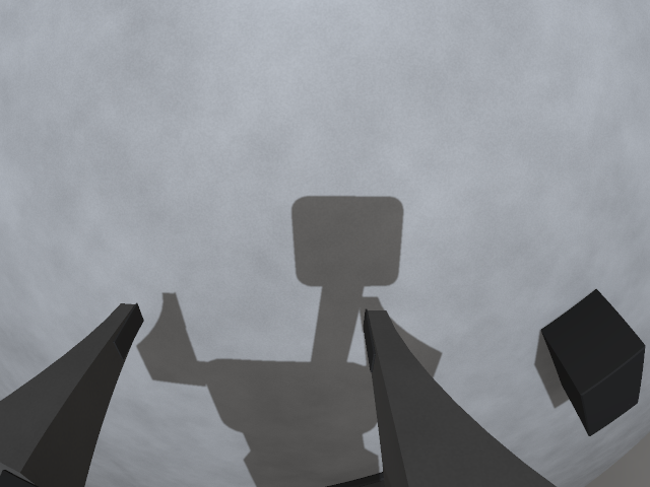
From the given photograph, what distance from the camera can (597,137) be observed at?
10.4 cm

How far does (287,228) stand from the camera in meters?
0.124

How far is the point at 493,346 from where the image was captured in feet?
0.521

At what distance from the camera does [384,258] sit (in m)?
0.131

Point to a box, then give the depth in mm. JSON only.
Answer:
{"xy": [596, 360], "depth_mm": 118}

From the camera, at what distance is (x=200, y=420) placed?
0.631 feet

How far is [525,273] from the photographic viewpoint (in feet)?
0.446

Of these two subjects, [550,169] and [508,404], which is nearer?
[550,169]

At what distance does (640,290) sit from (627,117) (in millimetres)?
119

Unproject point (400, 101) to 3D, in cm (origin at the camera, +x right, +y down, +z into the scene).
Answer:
(2.5, -4.6, 10.2)

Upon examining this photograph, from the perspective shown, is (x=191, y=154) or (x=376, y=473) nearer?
(x=191, y=154)

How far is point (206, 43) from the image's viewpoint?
0.299 ft

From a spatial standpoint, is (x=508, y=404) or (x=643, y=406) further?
(x=643, y=406)

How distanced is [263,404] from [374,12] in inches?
7.74

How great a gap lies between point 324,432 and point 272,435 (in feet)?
0.116

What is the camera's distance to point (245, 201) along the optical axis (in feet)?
0.390

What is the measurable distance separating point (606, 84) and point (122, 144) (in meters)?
0.192

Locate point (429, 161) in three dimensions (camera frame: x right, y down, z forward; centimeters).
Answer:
(3.6, -2.9, 11.2)
